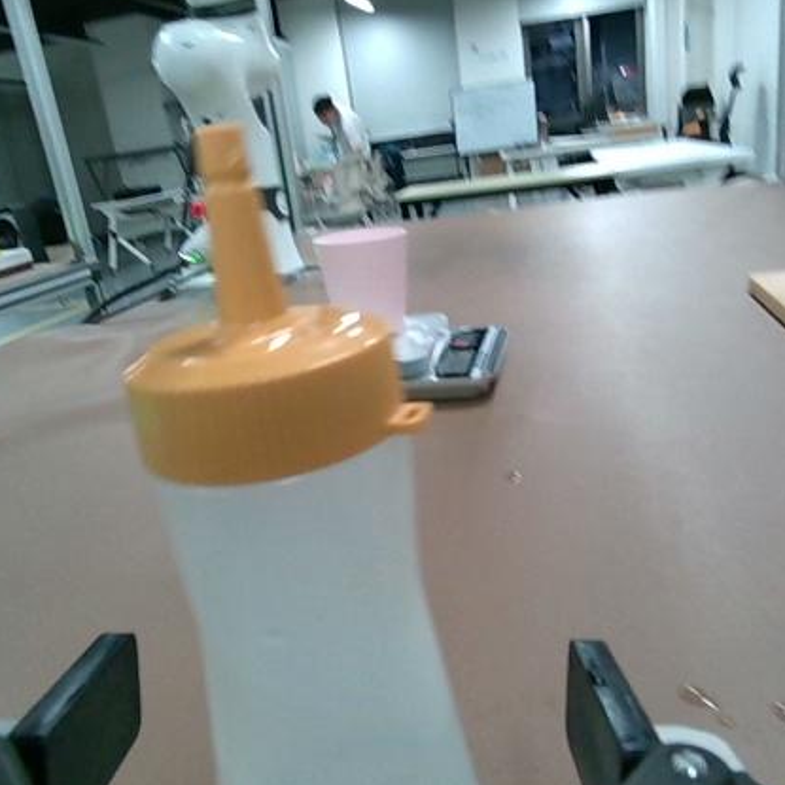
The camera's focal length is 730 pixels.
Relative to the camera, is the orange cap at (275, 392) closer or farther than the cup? closer
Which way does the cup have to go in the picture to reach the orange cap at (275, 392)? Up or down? down
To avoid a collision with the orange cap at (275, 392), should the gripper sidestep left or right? right
